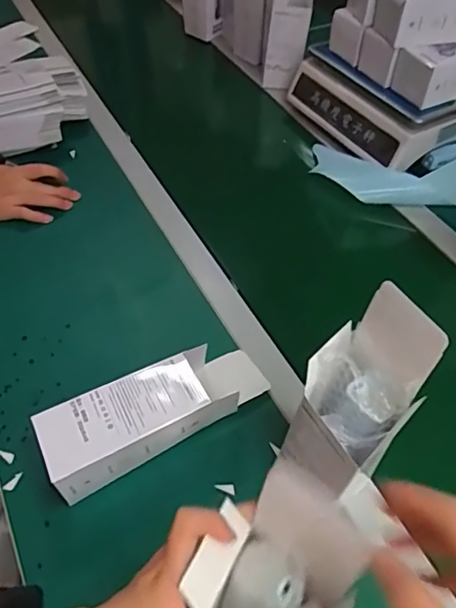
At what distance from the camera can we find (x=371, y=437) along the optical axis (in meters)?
0.442

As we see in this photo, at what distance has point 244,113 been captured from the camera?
1197mm

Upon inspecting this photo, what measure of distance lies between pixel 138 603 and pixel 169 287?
406mm

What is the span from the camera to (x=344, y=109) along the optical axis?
2.868ft

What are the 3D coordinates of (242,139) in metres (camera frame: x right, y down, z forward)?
(0.036, -0.395, 1.256)

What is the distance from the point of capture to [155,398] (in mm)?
538

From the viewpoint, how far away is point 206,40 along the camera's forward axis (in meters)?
1.155

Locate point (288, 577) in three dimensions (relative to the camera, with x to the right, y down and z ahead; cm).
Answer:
(3.9, 17.7, 36.3)

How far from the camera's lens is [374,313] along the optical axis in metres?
0.439

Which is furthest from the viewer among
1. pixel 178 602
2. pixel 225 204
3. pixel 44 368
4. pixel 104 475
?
pixel 225 204

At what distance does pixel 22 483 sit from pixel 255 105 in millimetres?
895

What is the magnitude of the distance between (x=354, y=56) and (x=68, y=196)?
0.517m

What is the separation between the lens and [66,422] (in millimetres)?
525

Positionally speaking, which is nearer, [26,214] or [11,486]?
[11,486]

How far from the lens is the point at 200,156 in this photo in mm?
1377

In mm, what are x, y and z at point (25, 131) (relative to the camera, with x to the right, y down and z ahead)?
(-331, -281, 847)

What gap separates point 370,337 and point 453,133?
0.564 metres

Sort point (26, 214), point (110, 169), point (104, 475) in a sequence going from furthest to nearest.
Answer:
1. point (110, 169)
2. point (26, 214)
3. point (104, 475)

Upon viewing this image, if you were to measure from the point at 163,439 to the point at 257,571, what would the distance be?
196mm

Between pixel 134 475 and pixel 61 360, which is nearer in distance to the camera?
pixel 134 475

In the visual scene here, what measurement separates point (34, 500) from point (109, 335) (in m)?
0.203

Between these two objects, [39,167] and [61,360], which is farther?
[39,167]

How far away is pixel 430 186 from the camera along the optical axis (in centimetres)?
82.9
